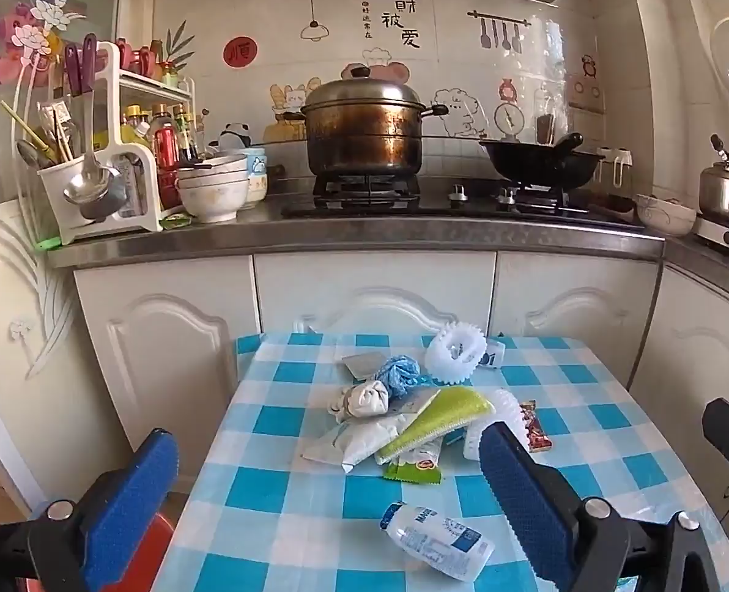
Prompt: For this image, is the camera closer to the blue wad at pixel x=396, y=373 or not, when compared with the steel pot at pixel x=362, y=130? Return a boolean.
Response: True

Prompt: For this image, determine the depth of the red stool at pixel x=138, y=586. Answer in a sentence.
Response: The red stool at pixel x=138, y=586 appears at a camera distance of 36.0 cm.

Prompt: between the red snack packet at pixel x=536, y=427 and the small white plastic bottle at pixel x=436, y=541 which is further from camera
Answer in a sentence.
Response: Given the red snack packet at pixel x=536, y=427 and the small white plastic bottle at pixel x=436, y=541, the farther one from the lens is the red snack packet.

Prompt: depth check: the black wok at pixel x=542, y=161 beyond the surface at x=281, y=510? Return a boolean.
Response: True

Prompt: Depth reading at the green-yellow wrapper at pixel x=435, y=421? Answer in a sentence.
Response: The depth of the green-yellow wrapper at pixel x=435, y=421 is 35.2 cm.

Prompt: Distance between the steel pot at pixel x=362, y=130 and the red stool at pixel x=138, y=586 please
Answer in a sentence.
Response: The actual distance between the steel pot at pixel x=362, y=130 and the red stool at pixel x=138, y=586 is close to 89.1 cm.

